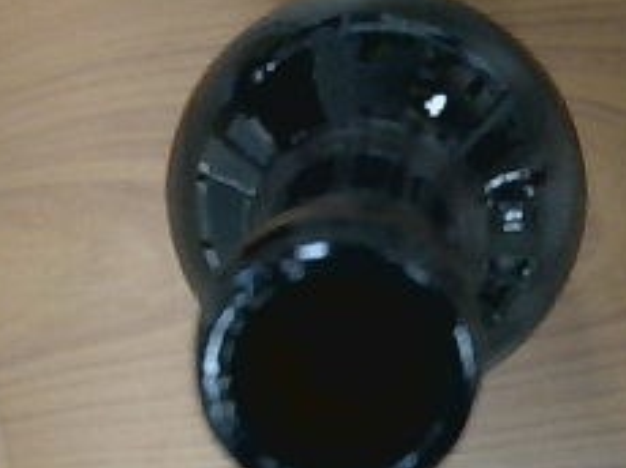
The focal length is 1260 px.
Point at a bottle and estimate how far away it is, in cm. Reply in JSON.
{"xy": [374, 183], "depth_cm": 16.3}
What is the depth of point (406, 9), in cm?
21.0
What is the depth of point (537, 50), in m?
0.36
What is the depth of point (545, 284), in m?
0.22
